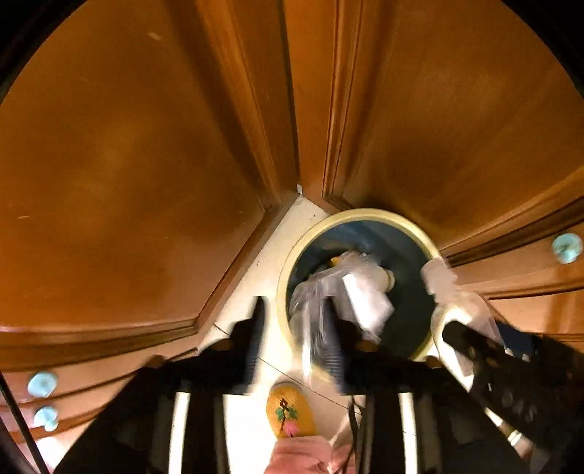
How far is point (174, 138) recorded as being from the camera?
10.6 centimetres

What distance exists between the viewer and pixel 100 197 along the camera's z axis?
0.081 meters

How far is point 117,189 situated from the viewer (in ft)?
0.292

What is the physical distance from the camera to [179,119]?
0.100 m

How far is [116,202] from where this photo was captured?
0.304ft

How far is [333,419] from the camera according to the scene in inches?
13.27

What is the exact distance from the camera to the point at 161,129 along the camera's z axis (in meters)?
0.094

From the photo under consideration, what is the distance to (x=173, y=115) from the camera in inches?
3.74

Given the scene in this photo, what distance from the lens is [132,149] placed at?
0.278ft

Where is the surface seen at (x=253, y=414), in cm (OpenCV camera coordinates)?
(-7.2, 32.3, 34.5)
